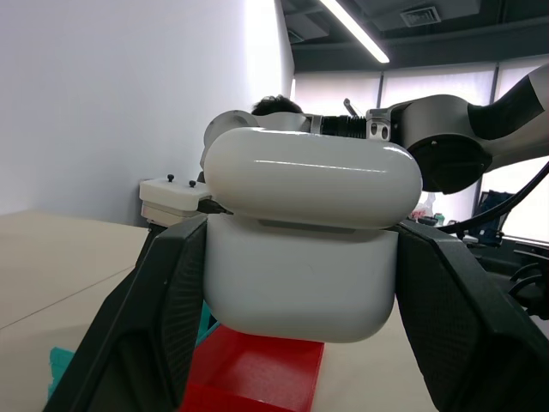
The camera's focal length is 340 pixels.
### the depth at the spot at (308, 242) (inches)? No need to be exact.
3

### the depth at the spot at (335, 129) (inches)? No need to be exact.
11

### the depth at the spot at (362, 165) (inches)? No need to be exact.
3

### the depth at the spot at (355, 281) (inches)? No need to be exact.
3

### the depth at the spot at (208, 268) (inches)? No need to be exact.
3

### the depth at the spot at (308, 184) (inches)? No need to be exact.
3

